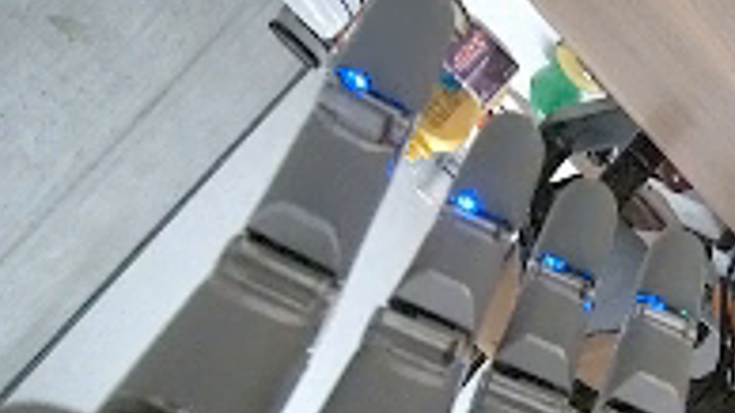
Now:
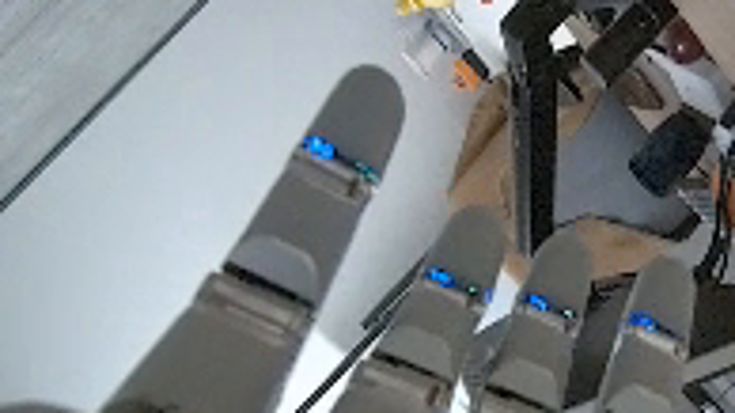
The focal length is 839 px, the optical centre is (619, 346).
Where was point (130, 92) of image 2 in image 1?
[158, 244]
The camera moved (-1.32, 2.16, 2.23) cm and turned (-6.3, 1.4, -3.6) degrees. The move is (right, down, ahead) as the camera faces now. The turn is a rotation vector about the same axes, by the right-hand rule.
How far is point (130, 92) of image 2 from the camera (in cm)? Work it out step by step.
In image 1: (158, 244)
Lens distortion: small, but non-square pixels can throw off triangulation
Depth by eye ≈ 205.6 cm
